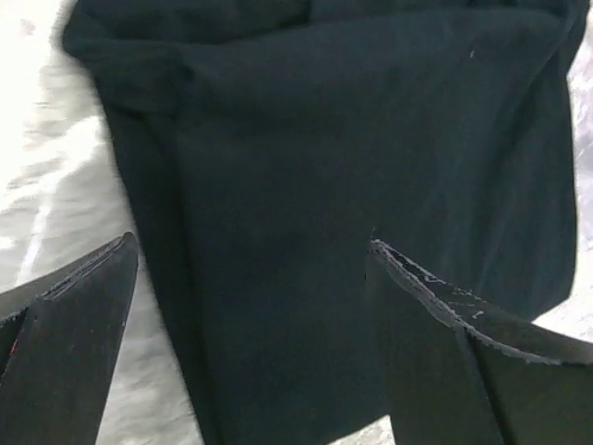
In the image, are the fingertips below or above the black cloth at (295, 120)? The fingertips appear below the black cloth at (295, 120) in the image.
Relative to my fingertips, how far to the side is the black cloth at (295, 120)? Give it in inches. 0.7 in right, more or less.
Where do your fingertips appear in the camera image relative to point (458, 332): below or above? The fingertips appear above point (458, 332) in the camera image.
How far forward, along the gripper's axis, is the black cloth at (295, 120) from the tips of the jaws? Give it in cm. It's 7.9 cm.
